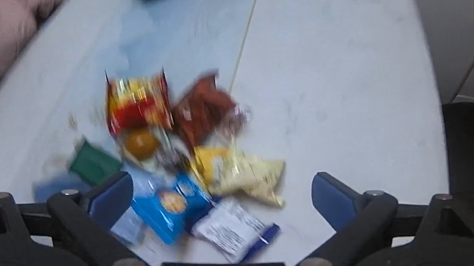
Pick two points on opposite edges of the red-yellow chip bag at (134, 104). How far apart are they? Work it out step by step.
Actual size ~ 8.3 cm
Opposite edges: (106, 108), (168, 100)
Size in the image = sqrt((168 - 106)**2 + (108 - 100)**2) = 63 px
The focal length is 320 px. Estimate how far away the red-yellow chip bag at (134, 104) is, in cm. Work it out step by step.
Depth = focal length * actual size / size in the image = 320 * 8.3 / 63 = 42.2 cm
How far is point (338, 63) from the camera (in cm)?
46.1
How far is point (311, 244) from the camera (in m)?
0.311
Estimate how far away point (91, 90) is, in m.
0.496
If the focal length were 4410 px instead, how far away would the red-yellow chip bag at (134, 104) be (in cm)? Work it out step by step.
Depth = focal length * actual size / size in the image = 4410 * 8.3 / 63 = 581.0 cm
